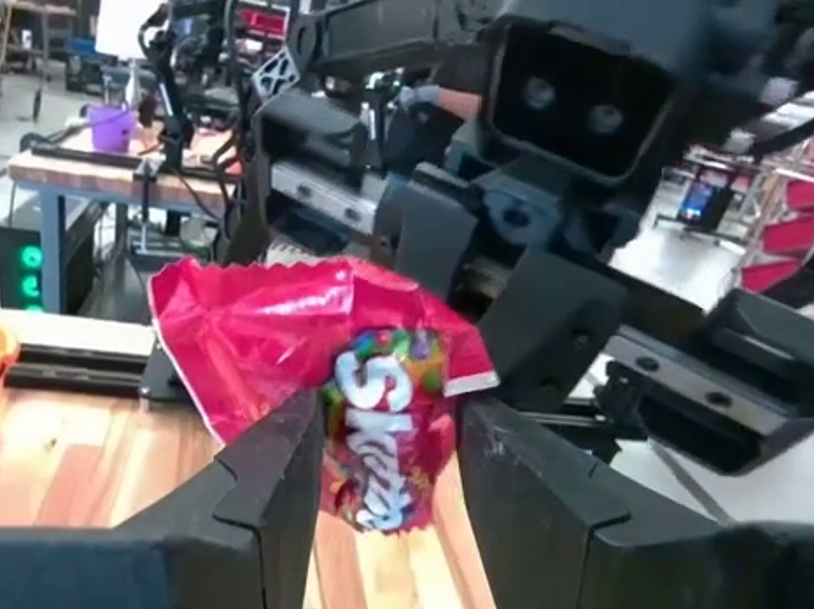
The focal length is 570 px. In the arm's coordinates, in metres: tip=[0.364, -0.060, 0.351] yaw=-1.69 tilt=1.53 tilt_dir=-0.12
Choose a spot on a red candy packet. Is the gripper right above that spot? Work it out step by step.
Red candy packet: at (272, 331)
Going straight down, the gripper lands at: (395, 418)
Offset right in the image ≈ -0.026 m
Offset up in the image ≈ 0.007 m
Image right, in the arm's axes = (cos(yaw), sin(yaw)) = (cos(-1.69), sin(-1.69)) = (-0.119, -0.993)
Image up, in the arm's axes = (-sin(yaw), cos(yaw)) = (0.993, -0.119)
Move = offset right × image right + offset up × image up = -0.026 × (-0.119, -0.993) + 0.007 × (0.993, -0.119) = (0.010, 0.025) m
Goal = tip + move = (0.364, -0.060) + (0.010, 0.025) = (0.374, -0.035) m
Distance to move = √(0.010² + 0.025²) = 0.027 m
Lined up (within 0.02 m)? 0.027 ≥ 0.02, so no
